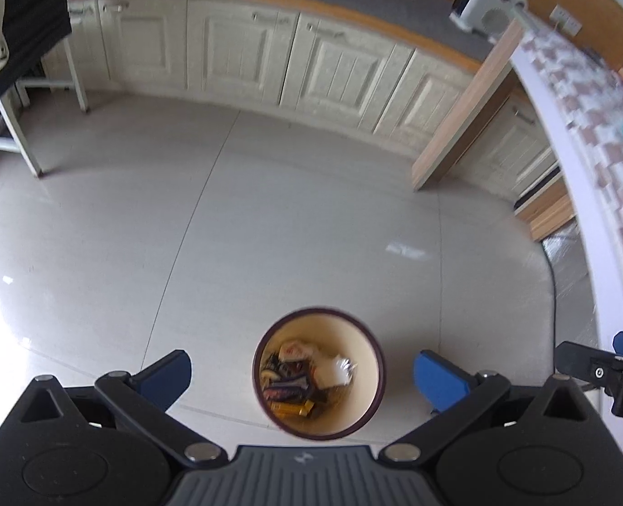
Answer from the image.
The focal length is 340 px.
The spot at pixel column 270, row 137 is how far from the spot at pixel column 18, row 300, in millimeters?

967 mm

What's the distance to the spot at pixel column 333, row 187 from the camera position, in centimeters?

108.2 cm

